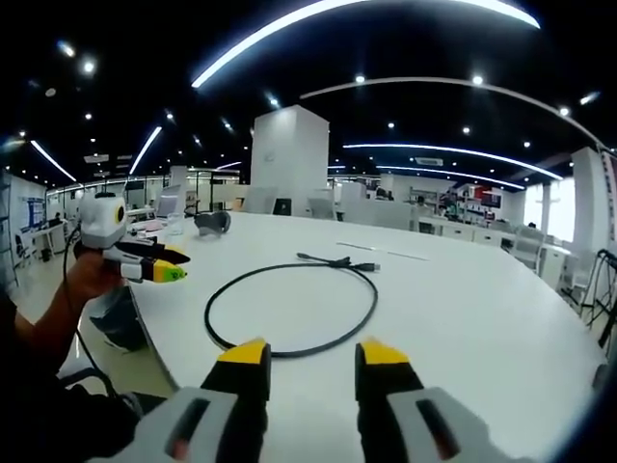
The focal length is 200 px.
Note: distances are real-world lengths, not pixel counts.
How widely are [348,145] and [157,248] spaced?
5734mm

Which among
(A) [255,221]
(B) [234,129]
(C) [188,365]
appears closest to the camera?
(C) [188,365]

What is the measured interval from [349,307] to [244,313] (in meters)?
0.141

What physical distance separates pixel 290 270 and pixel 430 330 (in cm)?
27.9

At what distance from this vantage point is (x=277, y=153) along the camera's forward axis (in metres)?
3.116

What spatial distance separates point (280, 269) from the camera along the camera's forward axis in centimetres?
40.6

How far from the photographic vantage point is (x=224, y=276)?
0.355m

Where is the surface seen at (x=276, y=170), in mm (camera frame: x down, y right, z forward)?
(-1263, -565, 3192)

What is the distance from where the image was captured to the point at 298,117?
9.290 ft

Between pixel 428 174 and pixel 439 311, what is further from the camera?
pixel 428 174

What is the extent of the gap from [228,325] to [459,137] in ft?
17.717

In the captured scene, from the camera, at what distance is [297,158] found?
119.91 inches

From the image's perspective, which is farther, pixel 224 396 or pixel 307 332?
pixel 307 332

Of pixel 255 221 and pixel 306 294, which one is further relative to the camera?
pixel 255 221

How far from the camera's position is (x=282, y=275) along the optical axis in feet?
1.234

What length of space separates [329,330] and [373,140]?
18.169 feet

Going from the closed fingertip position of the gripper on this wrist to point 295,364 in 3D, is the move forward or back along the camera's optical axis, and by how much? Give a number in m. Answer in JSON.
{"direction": "forward", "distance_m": 0.035}

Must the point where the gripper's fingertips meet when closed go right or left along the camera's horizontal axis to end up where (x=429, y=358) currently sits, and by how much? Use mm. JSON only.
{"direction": "right", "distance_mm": 110}

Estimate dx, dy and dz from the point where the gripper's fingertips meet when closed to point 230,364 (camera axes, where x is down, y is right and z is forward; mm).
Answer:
(1, -49, -48)

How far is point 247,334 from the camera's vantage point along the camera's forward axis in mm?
201

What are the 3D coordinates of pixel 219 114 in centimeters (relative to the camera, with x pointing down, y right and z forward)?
(-259.8, -178.9, 309.9)

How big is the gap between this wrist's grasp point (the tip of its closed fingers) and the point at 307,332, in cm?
9.4

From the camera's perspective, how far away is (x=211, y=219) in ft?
2.088

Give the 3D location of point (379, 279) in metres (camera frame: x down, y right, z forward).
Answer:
(0.063, 0.132, 0.369)

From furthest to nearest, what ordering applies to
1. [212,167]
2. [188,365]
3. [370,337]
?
[212,167], [370,337], [188,365]

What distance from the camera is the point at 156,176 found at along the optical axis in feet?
18.639

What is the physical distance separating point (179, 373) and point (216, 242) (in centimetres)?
54.6
